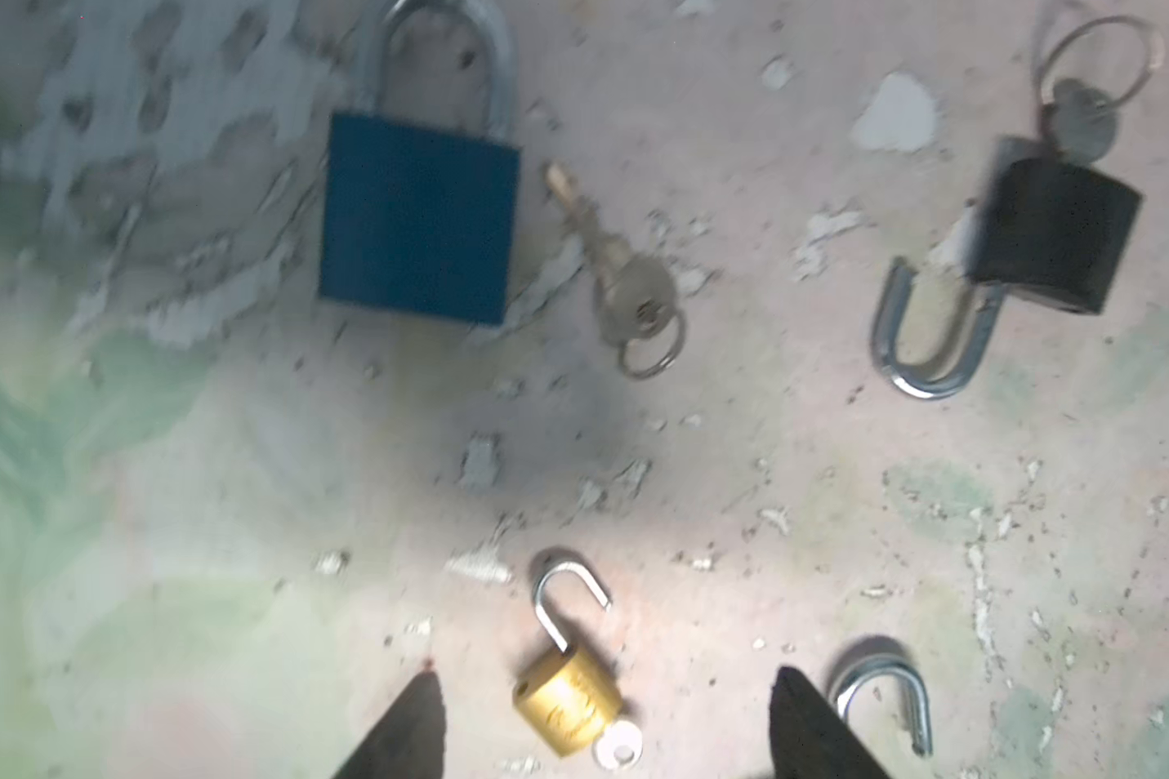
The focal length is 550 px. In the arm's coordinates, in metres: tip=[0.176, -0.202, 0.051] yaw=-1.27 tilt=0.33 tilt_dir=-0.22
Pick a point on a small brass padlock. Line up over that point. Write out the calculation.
Small brass padlock: pixel (568, 698)
Spot straight below the gripper: (566, 559)
Offset right in the picture ≈ 0.000 m
Offset up in the picture ≈ -0.030 m
Picture right, in the arm's axes = (cos(yaw), sin(yaw)) = (cos(-1.27), sin(-1.27)) = (0.296, -0.955)
Picture up, in the arm's axes = (-sin(yaw), cos(yaw)) = (0.955, 0.296)
Move = offset right · picture right + offset up · picture up = 0.000 · (0.296, -0.955) + (-0.030) · (0.955, 0.296) = (-0.029, -0.009) m
New position = tip + move = (0.176, -0.202) + (-0.029, -0.009) = (0.147, -0.211) m
Distance to move = √((-0.029)² + (-0.009)²) = 0.030 m
Lined up before moving (within 0.02 m)? 0.030 ≥ 0.02, so no
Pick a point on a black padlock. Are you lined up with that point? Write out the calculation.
Black padlock: pixel (1053, 233)
Spot straight below the gripper: (566, 559)
Offset right in the picture ≈ 0.115 m
Offset up in the picture ≈ 0.074 m
Picture right, in the arm's axes = (cos(yaw), sin(yaw)) = (cos(-1.27), sin(-1.27)) = (0.296, -0.955)
Picture up, in the arm's axes = (-sin(yaw), cos(yaw)) = (0.955, 0.296)
Move = offset right · picture right + offset up · picture up = 0.115 · (0.296, -0.955) + 0.074 · (0.955, 0.296) = (0.105, -0.088) m
New position = tip + move = (0.176, -0.202) + (0.105, -0.088) = (0.281, -0.290) m
Distance to move = √(0.105² + (-0.088)²) = 0.137 m
Lined up (within 0.02 m)? 0.137 ≥ 0.02, so no
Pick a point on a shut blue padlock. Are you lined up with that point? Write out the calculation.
Shut blue padlock: pixel (420, 220)
Spot straight below the gripper: (566, 559)
Offset right in the picture ≈ -0.029 m
Offset up in the picture ≈ 0.076 m
Picture right, in the arm's axes = (cos(yaw), sin(yaw)) = (cos(-1.27), sin(-1.27)) = (0.296, -0.955)
Picture up, in the arm's axes = (-sin(yaw), cos(yaw)) = (0.955, 0.296)
Move = offset right · picture right + offset up · picture up = -0.029 · (0.296, -0.955) + 0.076 · (0.955, 0.296) = (0.064, 0.050) m
New position = tip + move = (0.176, -0.202) + (0.064, 0.050) = (0.240, -0.152) m
Distance to move = √(0.064² + 0.050²) = 0.081 m
Lined up (within 0.02 m)? 0.081 ≥ 0.02, so no
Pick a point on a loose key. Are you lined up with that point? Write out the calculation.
Loose key: pixel (624, 276)
Spot straight below the gripper: (566, 559)
Offset right in the picture ≈ 0.014 m
Offset up in the picture ≈ 0.065 m
Picture right, in the arm's axes = (cos(yaw), sin(yaw)) = (cos(-1.27), sin(-1.27)) = (0.296, -0.955)
Picture up, in the arm's axes = (-sin(yaw), cos(yaw)) = (0.955, 0.296)
Move = offset right · picture right + offset up · picture up = 0.014 · (0.296, -0.955) + 0.065 · (0.955, 0.296) = (0.066, 0.006) m
New position = tip + move = (0.176, -0.202) + (0.066, 0.006) = (0.242, -0.196) m
Distance to move = √(0.066² + 0.006²) = 0.066 m
Lined up (within 0.02 m)? 0.066 ≥ 0.02, so no
